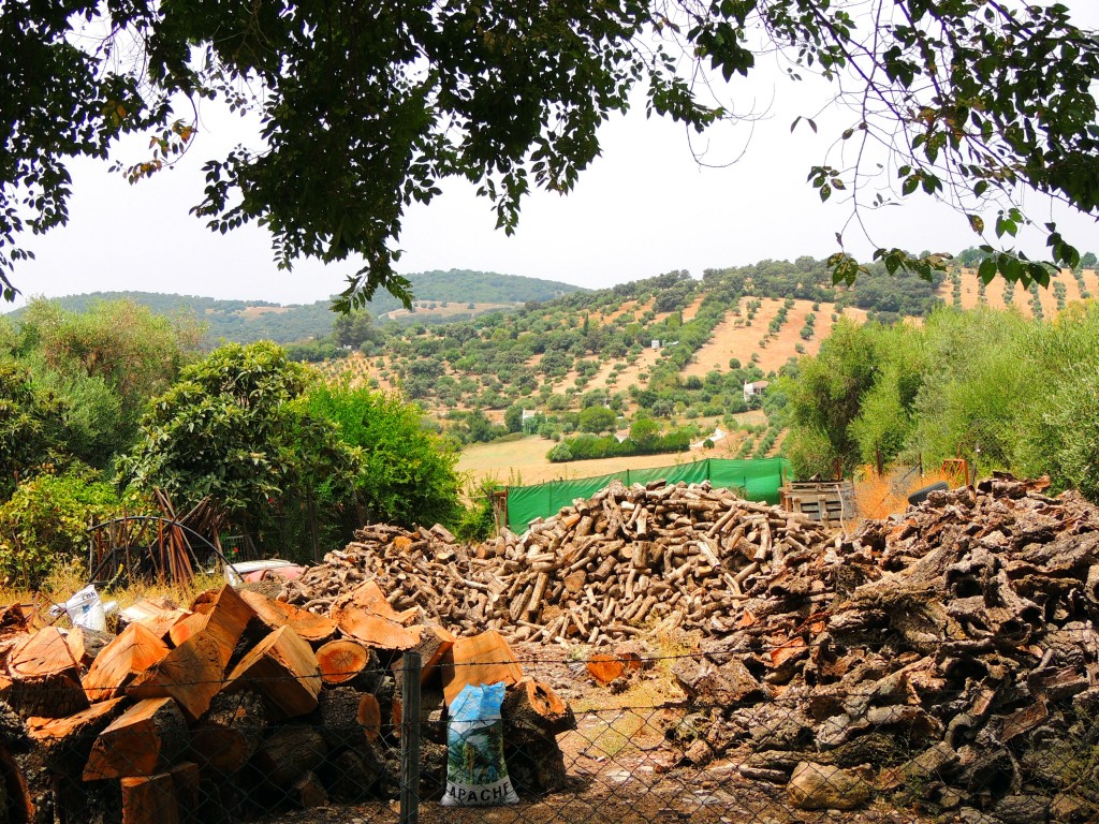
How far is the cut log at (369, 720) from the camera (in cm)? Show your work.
Endpoints: (369, 693), (369, 741)
Actual size ~ 28.5 cm
Size in the image = 741 - 693 = 48 px
Focal length ~ 920 px
Depth = focal length * actual size / size in the image = 920 * 28.5 / 48 = 546.2 cm
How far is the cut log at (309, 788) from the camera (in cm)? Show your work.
Endpoints: (304, 775), (324, 806)
Actual size ~ 20.9 cm
Size in the image = sqrt((324 - 304)**2 + (806 - 775)**2) = 37 px
Depth = focal length * actual size / size in the image = 920 * 20.9 / 37 = 519.7 cm
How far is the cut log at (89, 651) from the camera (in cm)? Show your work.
Endpoints: (108, 633), (79, 669)
Actual size ~ 29.7 cm
Size in the image = sqrt((108 - 79)**2 + (669 - 633)**2) = 46 px
Depth = focal length * actual size / size in the image = 920 * 29.7 / 46 = 594.0 cm
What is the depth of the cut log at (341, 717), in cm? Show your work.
Endpoints: (341, 686), (341, 747)
Actual size ~ 34.9 cm
Size in the image = 747 - 686 = 61 px
Depth = focal length * actual size / size in the image = 920 * 34.9 / 61 = 526.4 cm
